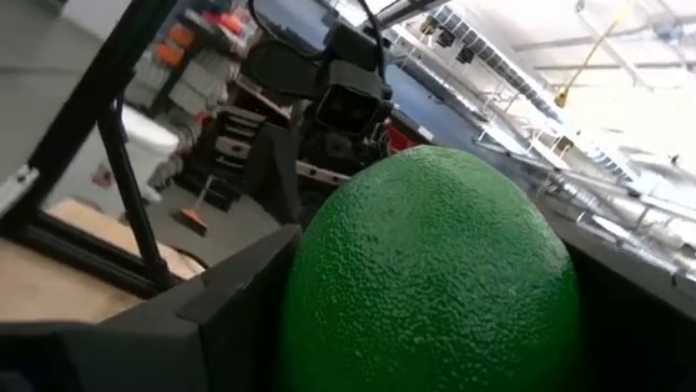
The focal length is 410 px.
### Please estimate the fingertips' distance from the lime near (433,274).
0.038 m

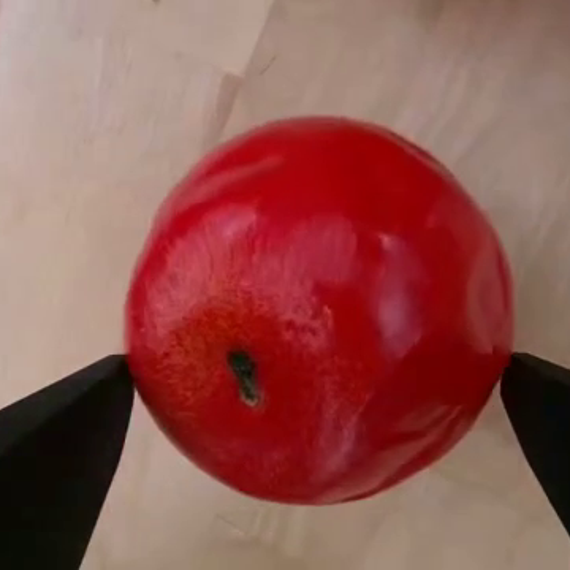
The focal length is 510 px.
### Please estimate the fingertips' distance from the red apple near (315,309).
0.029 m

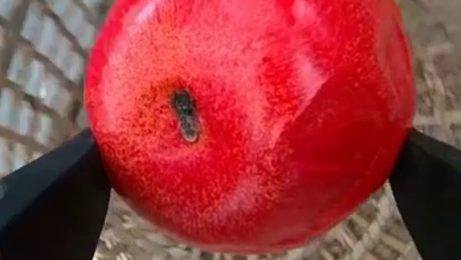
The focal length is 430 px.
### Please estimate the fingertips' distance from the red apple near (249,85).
0.040 m

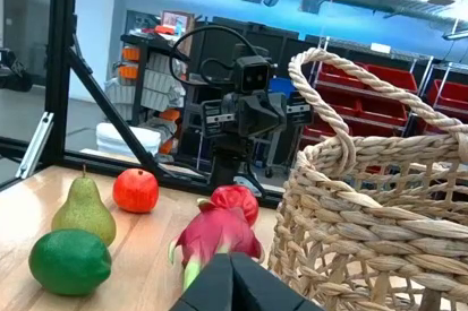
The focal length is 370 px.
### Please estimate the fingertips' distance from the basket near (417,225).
0.103 m

